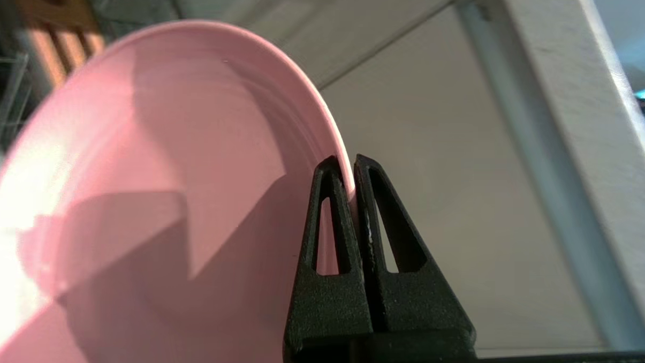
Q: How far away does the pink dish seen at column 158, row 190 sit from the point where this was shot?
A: Roughly 0.186 meters.
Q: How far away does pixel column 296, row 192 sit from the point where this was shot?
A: Roughly 0.154 meters.
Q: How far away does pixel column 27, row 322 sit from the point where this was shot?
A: Roughly 0.165 meters.
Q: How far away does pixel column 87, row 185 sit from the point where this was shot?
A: Roughly 0.186 meters.
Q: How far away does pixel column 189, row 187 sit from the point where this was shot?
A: Roughly 0.180 meters.
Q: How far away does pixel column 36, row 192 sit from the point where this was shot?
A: Roughly 0.177 meters.
